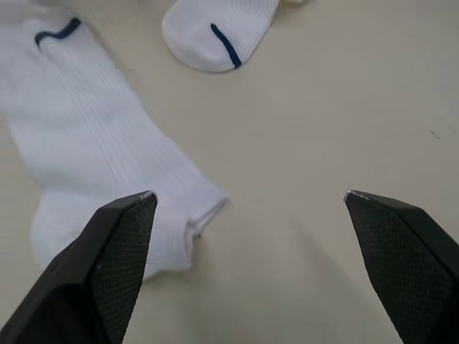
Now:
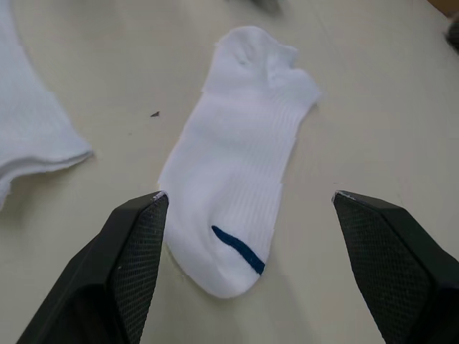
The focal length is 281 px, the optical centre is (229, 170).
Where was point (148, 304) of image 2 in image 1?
on the gripper
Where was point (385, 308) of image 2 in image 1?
on the gripper
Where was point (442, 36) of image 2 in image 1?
out of view
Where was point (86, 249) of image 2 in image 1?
on the gripper
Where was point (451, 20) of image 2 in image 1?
out of view
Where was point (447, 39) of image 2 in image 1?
out of view
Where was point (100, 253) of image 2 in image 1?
on the gripper
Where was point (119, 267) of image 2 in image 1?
on the gripper
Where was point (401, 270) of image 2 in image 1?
on the gripper
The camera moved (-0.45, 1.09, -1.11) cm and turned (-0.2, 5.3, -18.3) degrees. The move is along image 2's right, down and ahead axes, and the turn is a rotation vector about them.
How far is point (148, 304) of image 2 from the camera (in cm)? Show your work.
Match in image 1: it moves with the camera, so can't triangulate
Estimated depth ≈ 7.9 cm
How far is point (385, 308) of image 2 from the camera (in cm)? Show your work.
Match in image 1: it moves with the camera, so can't triangulate
Estimated depth ≈ 7.2 cm
